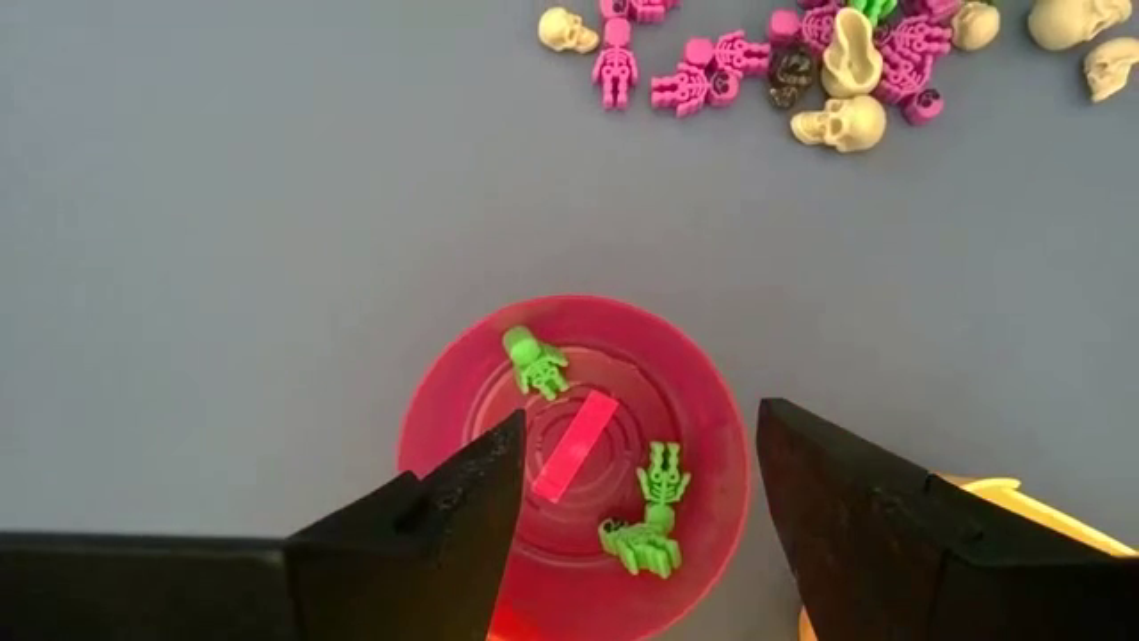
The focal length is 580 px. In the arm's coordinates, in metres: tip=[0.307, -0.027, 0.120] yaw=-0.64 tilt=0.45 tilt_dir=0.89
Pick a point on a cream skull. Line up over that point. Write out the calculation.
Cream skull: at (844, 127)
Spot straight below the gripper: (596, 404)
Gap right in the picture ≈ 0.096 m
Gap up in the picture ≈ 0.107 m
Picture right, in the arm's axes = (cos(yaw), sin(yaw)) = (cos(-0.64), sin(-0.64)) = (0.802, -0.597)
Picture up, in the arm's axes = (-sin(yaw), cos(yaw)) = (0.597, 0.802)
Move = gap right · picture right + gap up · picture up = 0.096 · (0.802, -0.597) + 0.107 · (0.597, 0.802) = (0.141, 0.029) m
Goal = tip + move = (0.307, -0.027) + (0.141, 0.029) = (0.448, 0.002) m
Distance to move = √(0.141² + 0.029²) = 0.144 m
Lined up before moving (within 0.02 m)? 0.144 ≥ 0.02, so no
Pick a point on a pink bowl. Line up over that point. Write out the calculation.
Pink bowl: at (572, 593)
Spot straight below the gripper: (596, 404)
Gap right in the picture ≈ -0.010 m
Gap up in the picture ≈ -0.071 m
Picture right, in the arm's axes = (cos(yaw), sin(yaw)) = (cos(-0.64), sin(-0.64)) = (0.802, -0.597)
Picture up, in the arm's axes = (-sin(yaw), cos(yaw)) = (0.597, 0.802)
Move = gap right · picture right + gap up · picture up = -0.010 · (0.802, -0.597) + (-0.071) · (0.597, 0.802) = (-0.050, -0.051) m
Goal = tip + move = (0.307, -0.027) + (-0.050, -0.051) = (0.257, -0.078) m
Distance to move = √((-0.050)² + (-0.051)²) = 0.071 m
Lined up before moving (within 0.02 m)? 0.071 ≥ 0.02, so no
